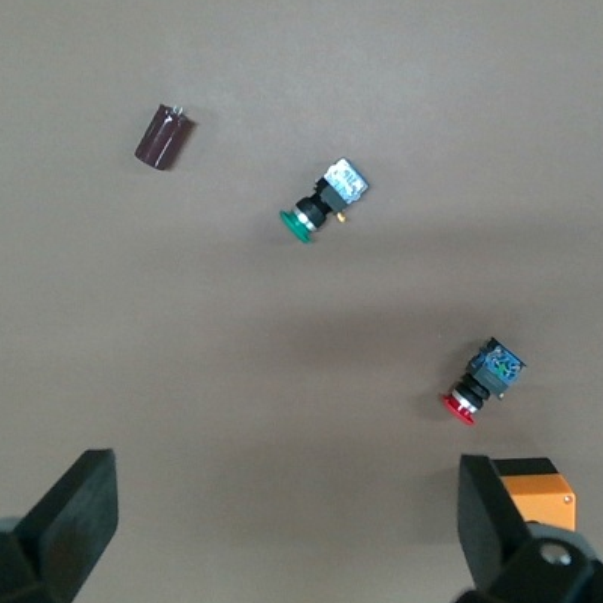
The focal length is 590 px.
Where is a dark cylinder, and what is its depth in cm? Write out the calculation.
Position in the image: (165, 139)
Edges: (149, 166), (180, 109)
Size in pixels = √((180 − 149)² + (166 − 109)²) = 65 px
Real size ≈ 5.6 cm
Distance = focal length × real size ÷ size in pixels = 590 × 5.6 ÷ 65 = 50.8 cm
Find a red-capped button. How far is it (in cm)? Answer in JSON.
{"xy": [480, 383], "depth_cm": 53.5}
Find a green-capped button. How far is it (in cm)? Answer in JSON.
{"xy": [324, 204], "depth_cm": 51.2}
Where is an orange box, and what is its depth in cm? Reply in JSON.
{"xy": [541, 490], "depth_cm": 51.6}
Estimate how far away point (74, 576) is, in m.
0.126
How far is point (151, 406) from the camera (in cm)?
57.1
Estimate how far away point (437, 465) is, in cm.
57.5
